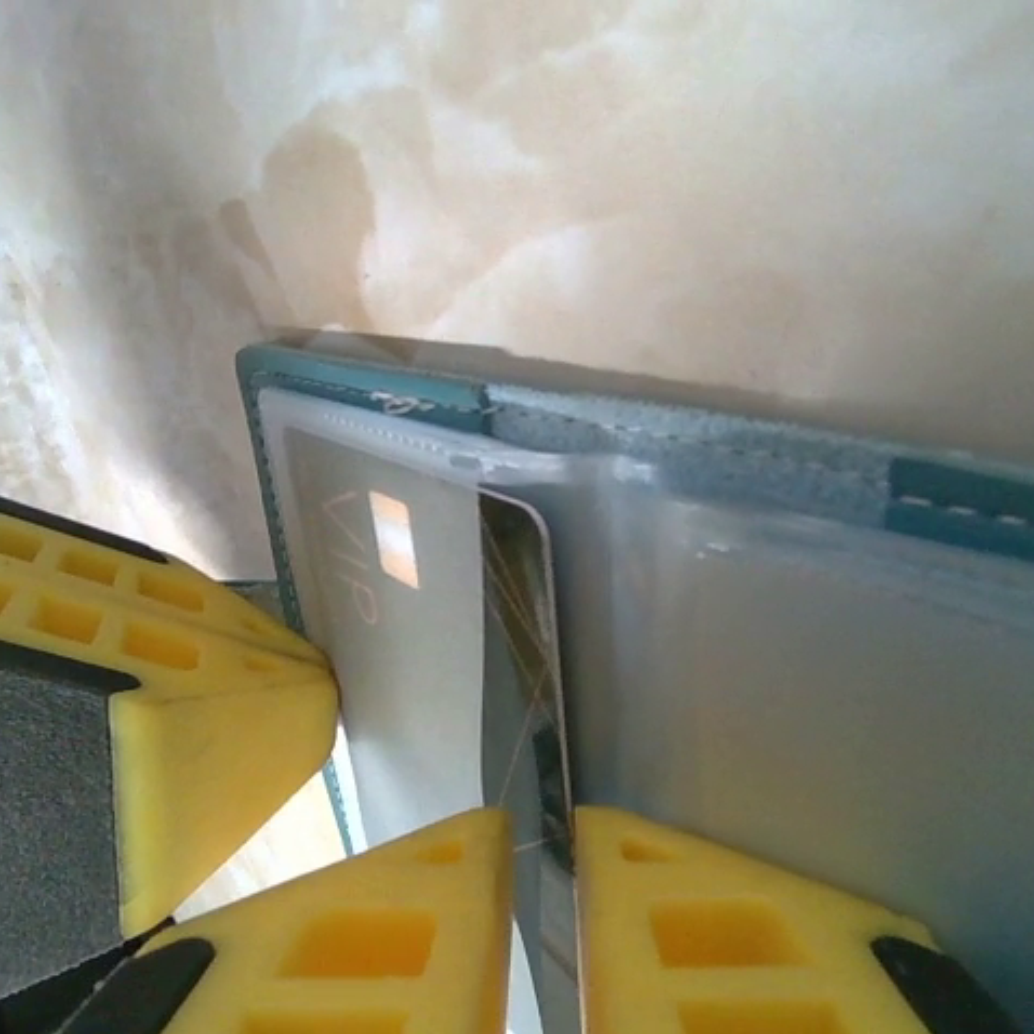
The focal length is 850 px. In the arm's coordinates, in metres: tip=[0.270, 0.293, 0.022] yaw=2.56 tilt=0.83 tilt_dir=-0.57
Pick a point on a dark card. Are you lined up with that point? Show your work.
Dark card: pixel (522, 650)
Spot straight below the gripper: (564, 833)
Error right in the image ≈ -0.009 m
Error up in the image ≈ 0.021 m
Image right, in the arm's axes = (cos(yaw), sin(yaw)) = (cos(2.56), sin(2.56)) = (-0.836, 0.549)
Image up, in the arm's axes = (-sin(yaw), cos(yaw)) = (-0.549, -0.836)
Move = error right × image right + error up × image up = -0.009 × (-0.836, 0.549) + 0.021 × (-0.549, -0.836) = (-0.004, -0.022) m
New position = tip + move = (0.270, 0.293) + (-0.004, -0.022) = (0.266, 0.271) m
Distance to move = √((-0.004)² + (-0.022)²) = 0.022 m
Lined up (within 0.02 m)? 0.022 ≥ 0.02, so no
